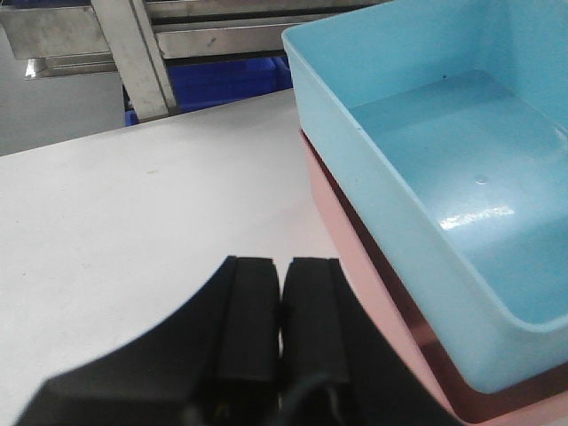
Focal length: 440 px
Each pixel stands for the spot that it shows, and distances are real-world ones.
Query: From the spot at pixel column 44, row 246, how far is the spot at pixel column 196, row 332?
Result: Just about 46.0 centimeters.
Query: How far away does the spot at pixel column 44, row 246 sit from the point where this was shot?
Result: Around 47.3 centimeters.
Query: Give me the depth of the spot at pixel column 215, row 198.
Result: The depth is 50.2 centimeters.
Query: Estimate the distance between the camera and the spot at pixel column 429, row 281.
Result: It's roughly 22.7 centimeters from the lens.
